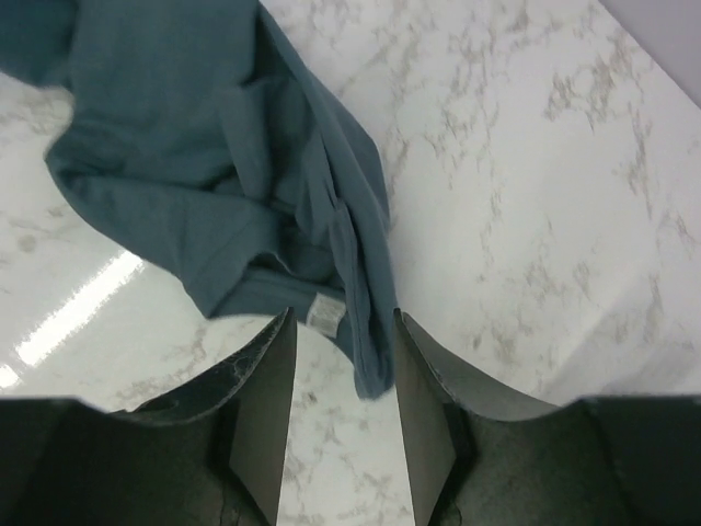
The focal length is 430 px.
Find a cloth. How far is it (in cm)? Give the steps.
Position in the image: (208, 153)
Endpoints: (127, 248), (325, 88)
Apparent size = sqrt((325 - 127)^2 + (248 - 88)^2) = 255 px
True size ≈ 18.0 cm
Distance from the camera = focal length * true size / apparent size = 430 * 18.0 / 255 = 30.4 cm
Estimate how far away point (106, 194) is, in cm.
29.9
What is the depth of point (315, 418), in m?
0.34
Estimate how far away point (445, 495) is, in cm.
7.2
